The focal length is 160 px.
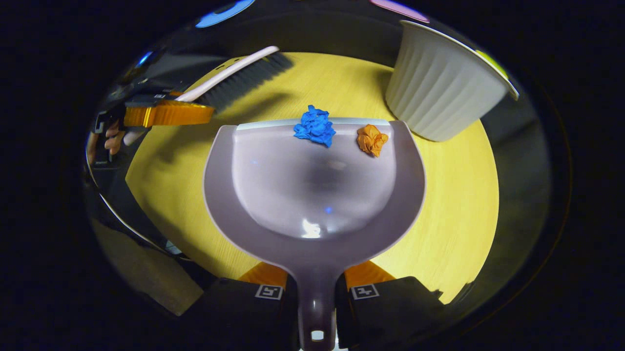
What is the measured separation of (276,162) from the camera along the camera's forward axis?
163 mm

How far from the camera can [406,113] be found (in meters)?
0.195

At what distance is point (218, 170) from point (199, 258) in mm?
173

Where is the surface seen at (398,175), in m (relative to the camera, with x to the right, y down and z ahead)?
(0.090, -0.004, 0.149)

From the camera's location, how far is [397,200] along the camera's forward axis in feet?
0.448

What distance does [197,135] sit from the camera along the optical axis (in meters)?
0.240

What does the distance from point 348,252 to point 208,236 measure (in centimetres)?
19.3

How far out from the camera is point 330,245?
0.127 m

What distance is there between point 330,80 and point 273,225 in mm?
324

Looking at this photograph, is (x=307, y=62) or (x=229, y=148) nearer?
(x=229, y=148)

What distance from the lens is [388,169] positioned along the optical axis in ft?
0.510

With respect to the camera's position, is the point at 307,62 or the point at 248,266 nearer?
the point at 248,266

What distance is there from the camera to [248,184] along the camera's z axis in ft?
0.519

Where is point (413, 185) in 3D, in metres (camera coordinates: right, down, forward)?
(0.094, 0.007, 0.124)

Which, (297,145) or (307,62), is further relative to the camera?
(307,62)

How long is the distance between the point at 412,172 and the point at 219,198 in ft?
0.614

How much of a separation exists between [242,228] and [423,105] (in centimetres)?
27.3

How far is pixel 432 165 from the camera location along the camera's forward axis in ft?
0.607

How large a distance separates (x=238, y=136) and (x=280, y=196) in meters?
0.099

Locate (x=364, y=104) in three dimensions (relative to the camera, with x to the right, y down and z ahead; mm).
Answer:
(89, -151, 236)

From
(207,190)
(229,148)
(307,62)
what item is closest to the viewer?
(207,190)

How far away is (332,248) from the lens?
12.2 centimetres

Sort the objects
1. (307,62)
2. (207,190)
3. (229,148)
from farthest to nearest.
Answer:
(307,62) → (229,148) → (207,190)
